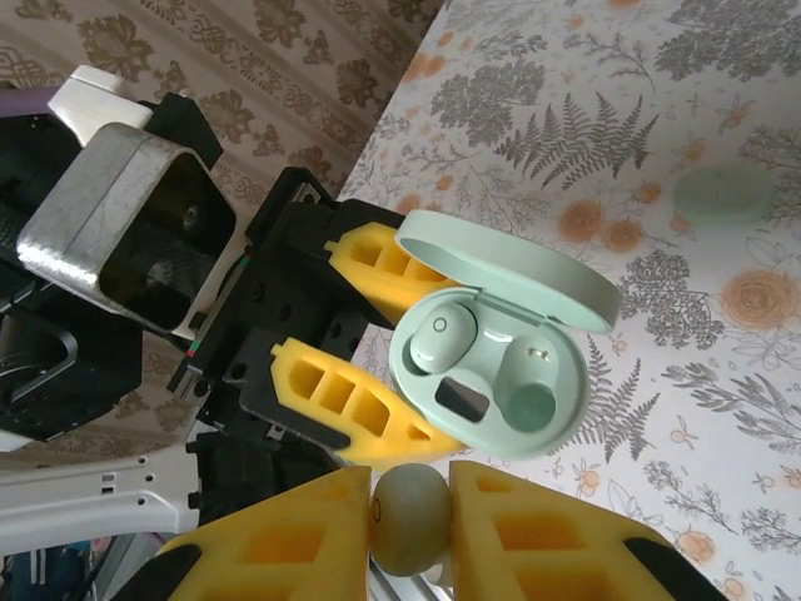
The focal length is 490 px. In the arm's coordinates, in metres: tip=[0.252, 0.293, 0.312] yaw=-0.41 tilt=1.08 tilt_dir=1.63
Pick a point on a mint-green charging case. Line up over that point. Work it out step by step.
Mint-green charging case: at (513, 400)
Spot straight below the gripper: (410, 486)
Error right in the image ≈ 0.003 m
Error up in the image ≈ 0.024 m
Image right, in the arm's axes = (cos(yaw), sin(yaw)) = (cos(-0.41), sin(-0.41)) = (0.917, -0.399)
Image up, in the arm's axes = (-sin(yaw), cos(yaw)) = (0.399, 0.917)
Move = error right · image right + error up · image up = 0.003 · (0.917, -0.399) + 0.024 · (0.399, 0.917) = (0.012, 0.021) m
Target = tip + move = (0.252, 0.293) + (0.012, 0.021) = (0.264, 0.314) m
Length of the move = √(0.012² + 0.021²) = 0.024 m
Lined up before moving (within 0.02 m)? 0.024 ≥ 0.02, so no
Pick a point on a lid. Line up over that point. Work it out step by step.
Lid: at (516, 269)
Spot straight below the gripper: (410, 486)
Error right in the image ≈ 0.025 m
Error up in the image ≈ 0.041 m
Image right, in the arm's axes = (cos(yaw), sin(yaw)) = (cos(-0.41), sin(-0.41)) = (0.917, -0.399)
Image up, in the arm's axes = (-sin(yaw), cos(yaw)) = (0.399, 0.917)
Move = error right · image right + error up · image up = 0.025 · (0.917, -0.399) + 0.041 · (0.399, 0.917) = (0.039, 0.028) m
Target = tip + move = (0.252, 0.293) + (0.039, 0.028) = (0.291, 0.321) m
Length of the move = √(0.039² + 0.028²) = 0.048 m
Lined up before moving (within 0.02 m)? 0.048 ≥ 0.02, so no
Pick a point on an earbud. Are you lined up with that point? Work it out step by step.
Earbud: at (446, 334)
Spot straight below the gripper: (410, 486)
Error right in the image ≈ -0.010 m, ignoring height (the point only appears right of the landing spot because of the viewpoint)
Error up in the image ≈ 0.044 m
Image right, in the arm's axes = (cos(yaw), sin(yaw)) = (cos(-0.41), sin(-0.41)) = (0.917, -0.399)
Image up, in the arm's axes = (-sin(yaw), cos(yaw)) = (0.399, 0.917)
Move = error right · image right + error up · image up = -0.010 · (0.917, -0.399) + 0.044 · (0.399, 0.917) = (0.008, 0.044) m
Target = tip + move = (0.252, 0.293) + (0.008, 0.044) = (0.260, 0.337) m
Length of the move = √(0.008² + 0.044²) = 0.045 m
Lined up (within 0.02 m)? 0.045 ≥ 0.02, so no
